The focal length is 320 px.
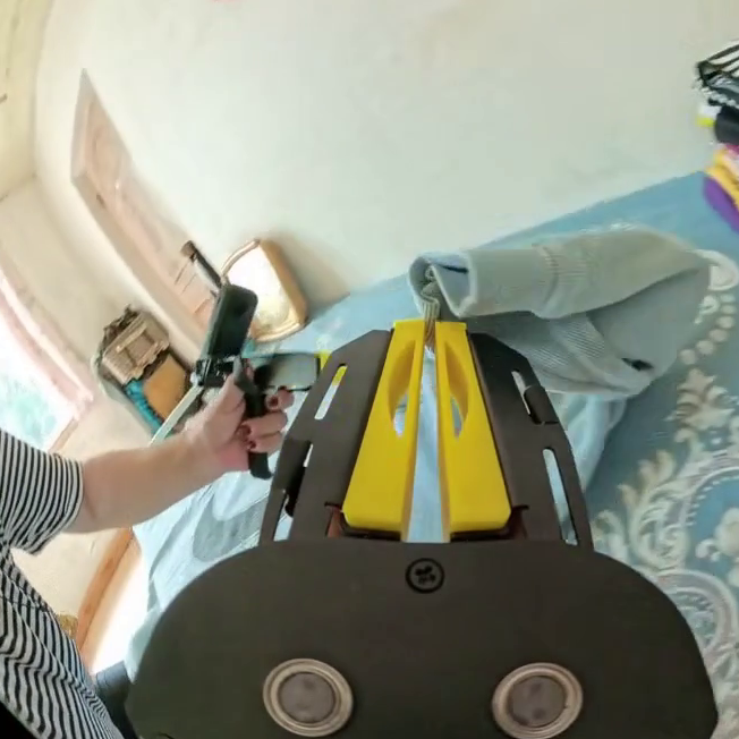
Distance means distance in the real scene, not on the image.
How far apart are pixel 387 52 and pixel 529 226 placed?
22.01 inches

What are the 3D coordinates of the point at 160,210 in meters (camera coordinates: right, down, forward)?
(-1.121, -0.765, 1.332)

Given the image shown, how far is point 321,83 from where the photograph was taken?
2.012 ft

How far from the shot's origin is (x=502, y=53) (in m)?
0.40

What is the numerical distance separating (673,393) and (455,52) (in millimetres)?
758

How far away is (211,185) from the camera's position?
3.461ft

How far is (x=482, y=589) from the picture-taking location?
0.04 m

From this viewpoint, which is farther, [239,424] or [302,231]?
[302,231]

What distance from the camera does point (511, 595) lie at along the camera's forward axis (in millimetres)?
43

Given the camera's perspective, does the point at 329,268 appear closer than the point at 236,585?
No

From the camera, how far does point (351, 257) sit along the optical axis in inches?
39.63

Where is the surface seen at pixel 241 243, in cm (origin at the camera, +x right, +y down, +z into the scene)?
(-54.3, -50.1, 120.1)

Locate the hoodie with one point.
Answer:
(570, 288)

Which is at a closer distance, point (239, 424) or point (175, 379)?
point (239, 424)

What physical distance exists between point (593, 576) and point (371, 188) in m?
0.92

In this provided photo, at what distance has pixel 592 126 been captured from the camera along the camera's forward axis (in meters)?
0.43

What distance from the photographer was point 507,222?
27.04 inches

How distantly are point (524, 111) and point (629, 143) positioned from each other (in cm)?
25.1
